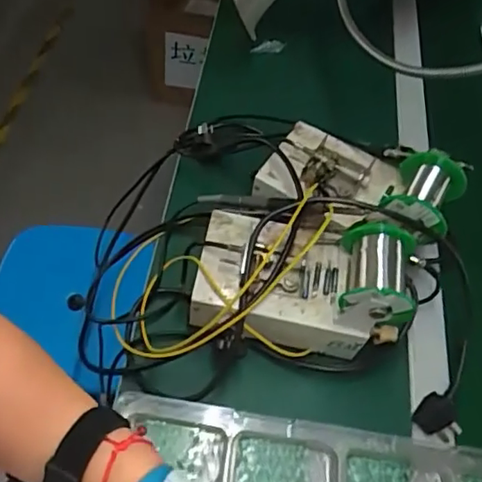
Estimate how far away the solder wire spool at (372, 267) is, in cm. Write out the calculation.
Opposite edges: (377, 221), (377, 325)
Actual size ≈ 10.2 cm
Size in pixels = 325 − 221 = 104 px
Focal length ≈ 540 px
Depth = focal length × actual size ÷ size in pixels = 540 × 10.2 ÷ 104 = 53.0 cm
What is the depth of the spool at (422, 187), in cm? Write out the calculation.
Opposite edges: (444, 152), (411, 219)
Actual size ≈ 8.0 cm
Size in pixels = √((444 − 411)² + (219 − 152)²) = 75 px
Depth = focal length × actual size ÷ size in pixels = 540 × 8.0 ÷ 75 = 57.6 cm
